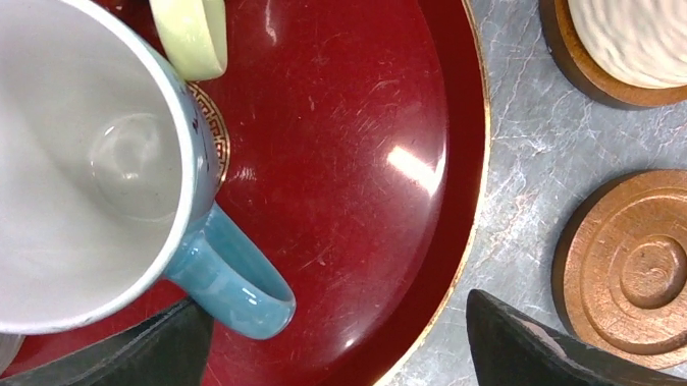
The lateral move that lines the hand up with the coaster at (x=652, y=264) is 169 mm right.
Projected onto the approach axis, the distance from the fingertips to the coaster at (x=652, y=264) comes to 60 mm.
